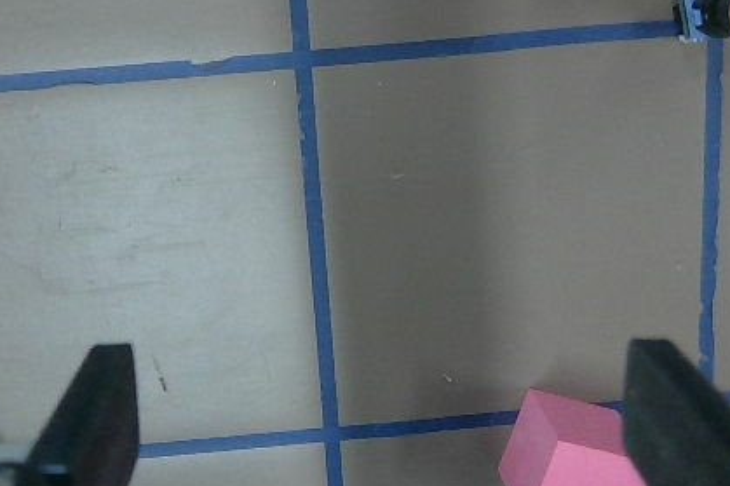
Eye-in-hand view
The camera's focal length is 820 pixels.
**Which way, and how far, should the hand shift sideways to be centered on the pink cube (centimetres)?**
12.3 right

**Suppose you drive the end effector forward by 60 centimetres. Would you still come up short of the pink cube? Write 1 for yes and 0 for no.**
0

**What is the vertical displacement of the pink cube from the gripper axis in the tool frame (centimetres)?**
19.9 down

